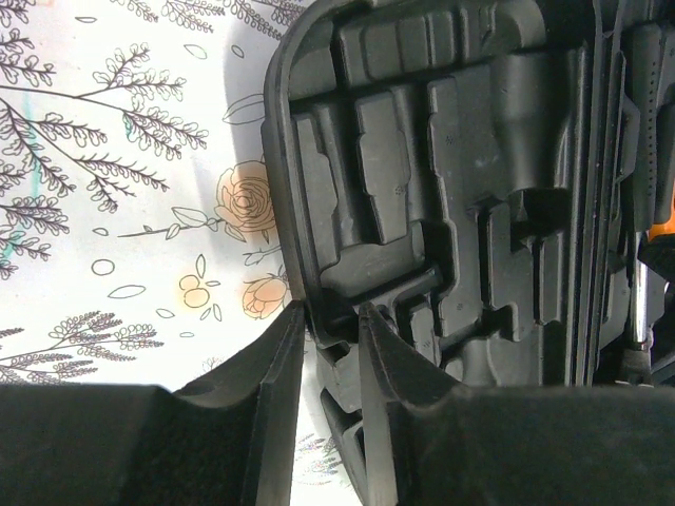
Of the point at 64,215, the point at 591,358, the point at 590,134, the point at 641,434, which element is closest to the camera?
the point at 641,434

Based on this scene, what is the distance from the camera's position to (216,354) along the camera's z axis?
15.9 cm

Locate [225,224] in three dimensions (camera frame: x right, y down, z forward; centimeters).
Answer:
(-4.1, -1.2, 14.6)

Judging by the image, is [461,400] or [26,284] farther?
[26,284]

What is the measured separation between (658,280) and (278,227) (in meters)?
0.253

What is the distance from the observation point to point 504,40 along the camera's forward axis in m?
0.160

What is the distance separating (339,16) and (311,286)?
86mm

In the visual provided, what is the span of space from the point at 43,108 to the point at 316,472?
0.187 m

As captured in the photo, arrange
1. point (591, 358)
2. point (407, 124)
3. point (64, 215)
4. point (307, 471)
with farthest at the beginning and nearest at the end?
point (591, 358), point (307, 471), point (407, 124), point (64, 215)

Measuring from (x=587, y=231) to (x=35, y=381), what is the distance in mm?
233

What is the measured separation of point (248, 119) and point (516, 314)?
15.0cm

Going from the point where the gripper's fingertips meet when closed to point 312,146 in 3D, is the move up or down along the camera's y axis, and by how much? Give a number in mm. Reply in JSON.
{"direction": "up", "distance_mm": 53}

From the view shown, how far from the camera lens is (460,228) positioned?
0.165 metres

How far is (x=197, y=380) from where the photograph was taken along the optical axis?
79 mm

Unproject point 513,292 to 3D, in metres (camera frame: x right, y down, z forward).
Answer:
(0.081, 0.016, 0.190)

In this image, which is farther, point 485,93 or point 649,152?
point 649,152

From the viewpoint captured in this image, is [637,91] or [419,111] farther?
[637,91]

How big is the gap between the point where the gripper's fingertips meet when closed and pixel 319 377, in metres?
0.036

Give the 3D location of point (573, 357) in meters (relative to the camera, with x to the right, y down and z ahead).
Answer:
(0.129, 0.055, 0.224)

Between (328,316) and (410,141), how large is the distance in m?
0.069

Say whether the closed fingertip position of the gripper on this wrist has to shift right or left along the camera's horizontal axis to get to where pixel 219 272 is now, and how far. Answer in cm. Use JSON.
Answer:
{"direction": "left", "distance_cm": 4.0}

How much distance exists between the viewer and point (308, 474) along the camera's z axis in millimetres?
201

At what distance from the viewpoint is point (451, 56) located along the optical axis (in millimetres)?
149

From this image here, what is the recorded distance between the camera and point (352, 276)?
6.02 inches

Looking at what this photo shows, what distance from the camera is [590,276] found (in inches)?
8.13

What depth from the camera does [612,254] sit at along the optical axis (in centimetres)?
23.3

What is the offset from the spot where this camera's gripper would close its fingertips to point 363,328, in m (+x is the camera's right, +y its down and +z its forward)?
(0.010, 0.001, -0.034)
